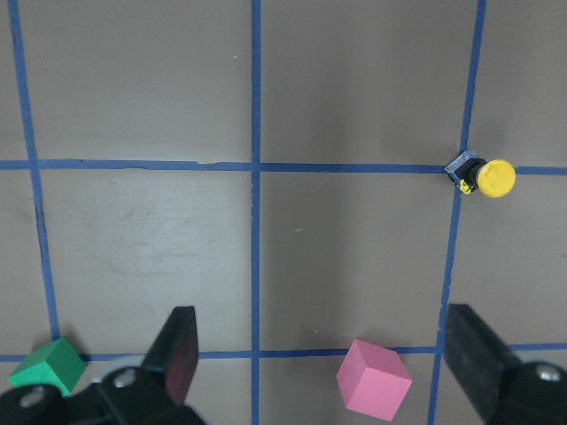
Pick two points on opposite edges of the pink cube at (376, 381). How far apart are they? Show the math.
Actual size ~ 8.7 cm
Opposite edges: (339, 369), (407, 392)
Size in the image = sqrt((407 - 339)**2 + (392 - 369)**2) = 72 px
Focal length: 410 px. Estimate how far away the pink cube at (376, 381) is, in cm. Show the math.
Distance from the camera = focal length * actual size / size in the image = 410 * 8.7 / 72 = 49.5 cm
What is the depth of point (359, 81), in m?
0.454
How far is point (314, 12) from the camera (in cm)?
43.4
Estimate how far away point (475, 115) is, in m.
0.474
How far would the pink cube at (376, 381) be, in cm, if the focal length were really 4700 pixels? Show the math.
Distance from the camera = focal length * actual size / size in the image = 4700 * 8.7 / 72 = 567.9 cm
